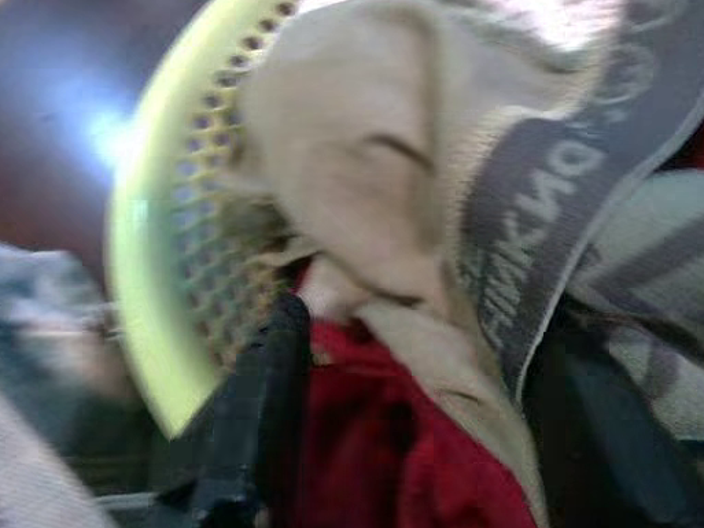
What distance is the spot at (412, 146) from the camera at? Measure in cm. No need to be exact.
The camera is 11 centimeters from the spot at (412, 146).
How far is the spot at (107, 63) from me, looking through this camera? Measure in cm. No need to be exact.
38 centimeters from the camera.
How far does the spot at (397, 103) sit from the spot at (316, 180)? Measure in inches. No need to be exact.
About 1 inch apart.
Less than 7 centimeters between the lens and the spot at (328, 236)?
no
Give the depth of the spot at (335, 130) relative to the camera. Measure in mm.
118 millimeters.
